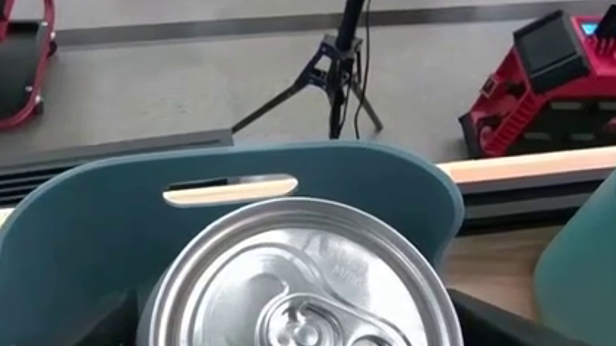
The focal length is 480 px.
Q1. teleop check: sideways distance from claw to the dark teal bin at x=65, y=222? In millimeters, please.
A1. Left by 67 millimeters

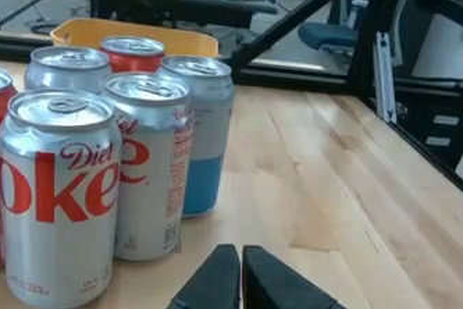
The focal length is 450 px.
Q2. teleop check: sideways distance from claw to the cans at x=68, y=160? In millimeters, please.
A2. Left by 74 millimeters

